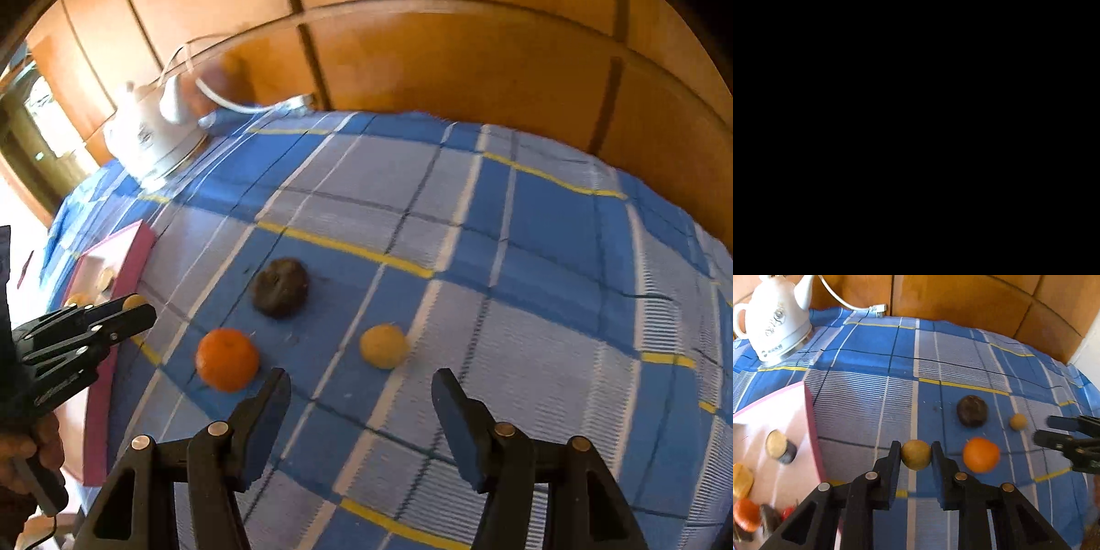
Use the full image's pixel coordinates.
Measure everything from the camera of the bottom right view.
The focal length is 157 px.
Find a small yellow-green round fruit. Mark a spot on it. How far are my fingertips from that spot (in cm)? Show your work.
Where the fingertips would meet: pixel (914, 445), depth ≈ 13.1 cm
Small yellow-green round fruit: pixel (916, 454), depth ≈ 10.4 cm
Forward = object depth - fingertip depth = 10.4 - 13.1 = -2.7 cm
Right of the fingertips ≈ 0.1 cm
Down from the fingertips ≈ -0.1 cm
Straight-line distance = √(forward² + right² + down²) = √((-2.7)² + 0.1² + (-0.1)²) = 2.7 cm
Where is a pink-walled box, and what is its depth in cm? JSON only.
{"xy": [810, 420], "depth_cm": 14.3}
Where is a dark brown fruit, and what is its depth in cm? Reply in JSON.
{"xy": [972, 411], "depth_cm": 18.6}
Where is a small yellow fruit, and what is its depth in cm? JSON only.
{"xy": [1018, 422], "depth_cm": 19.4}
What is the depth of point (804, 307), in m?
0.20
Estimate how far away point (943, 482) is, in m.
0.07
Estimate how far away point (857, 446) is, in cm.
15.9
